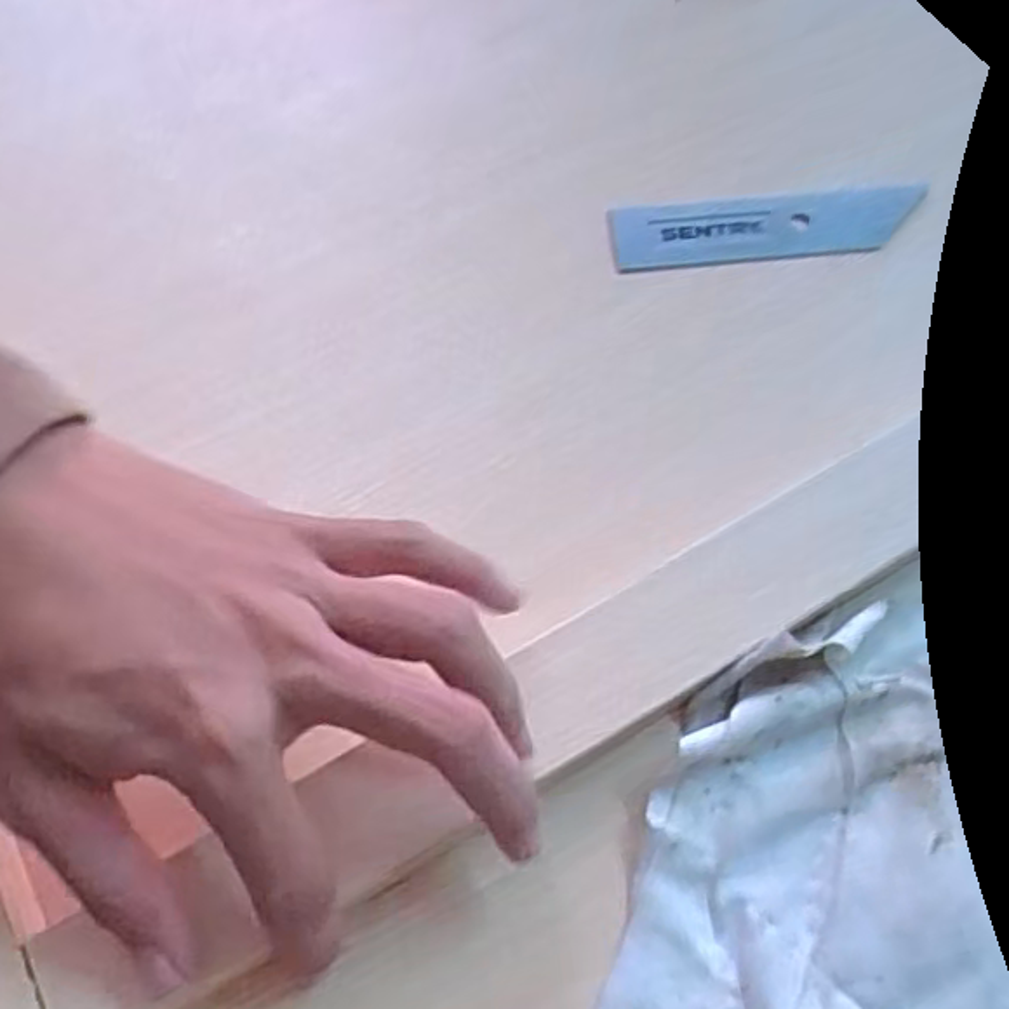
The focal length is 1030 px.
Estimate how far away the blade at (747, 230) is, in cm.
41.4
